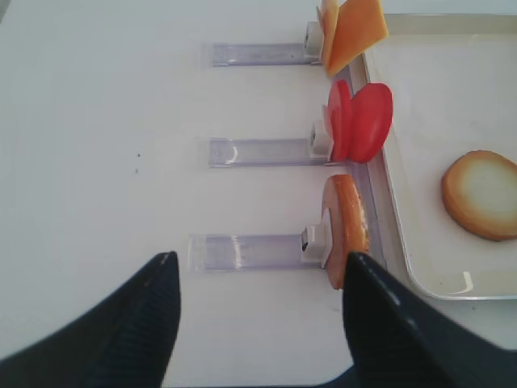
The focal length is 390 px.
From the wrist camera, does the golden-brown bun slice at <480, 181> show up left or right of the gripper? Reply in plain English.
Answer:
The golden-brown bun slice at <480, 181> is positioned to the gripper's right.
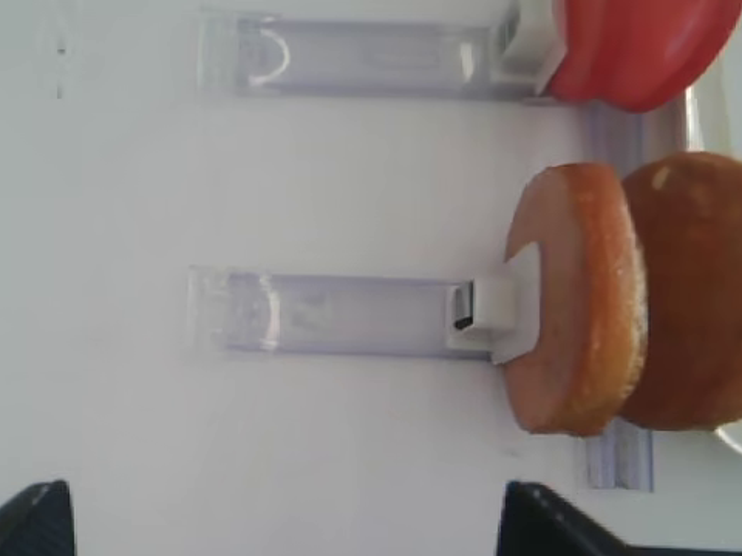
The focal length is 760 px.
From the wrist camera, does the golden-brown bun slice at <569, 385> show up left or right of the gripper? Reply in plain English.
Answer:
The golden-brown bun slice at <569, 385> is positioned to the gripper's right.
